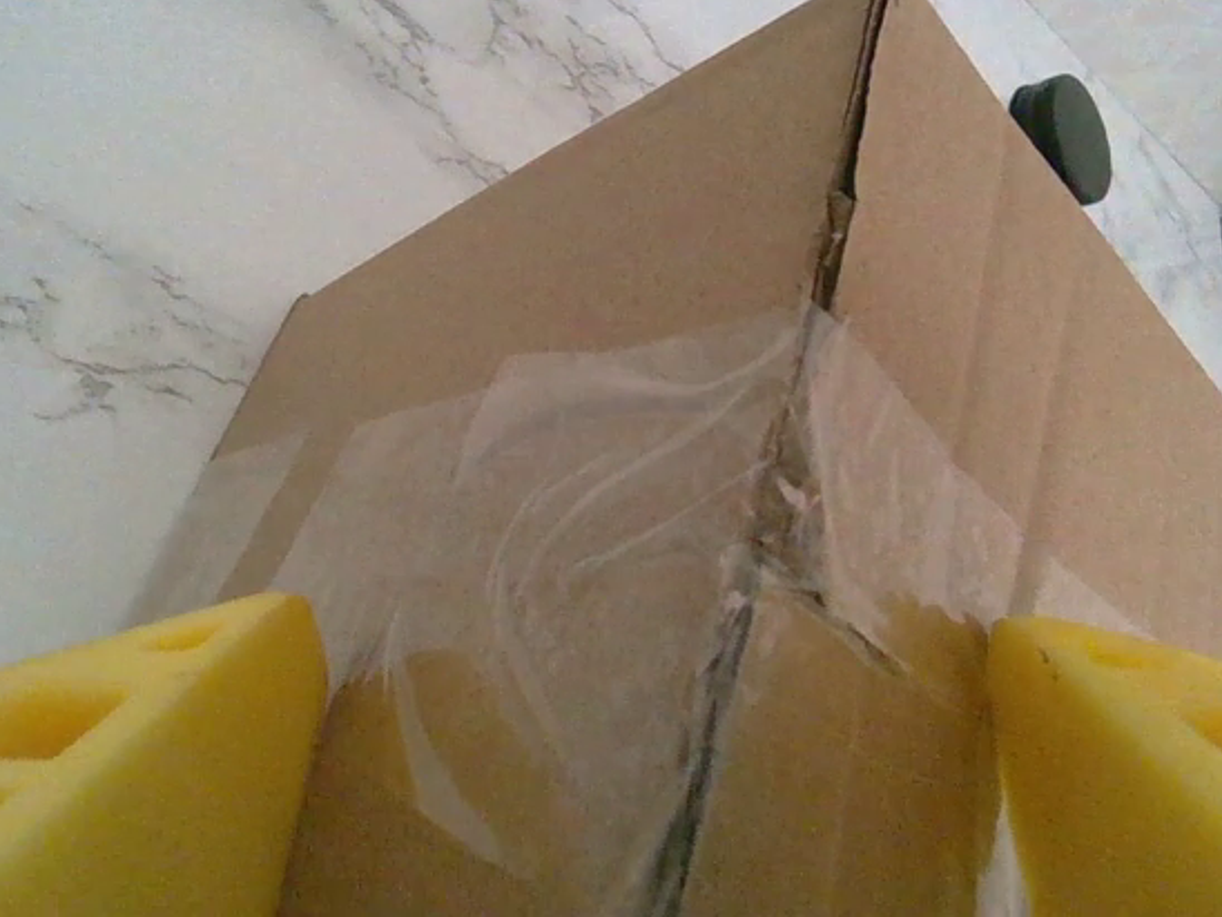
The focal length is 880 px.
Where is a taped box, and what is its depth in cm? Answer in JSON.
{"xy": [658, 476], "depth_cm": 8.1}
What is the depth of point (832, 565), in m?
0.074
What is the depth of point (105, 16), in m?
0.191
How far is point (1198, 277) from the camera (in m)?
0.674
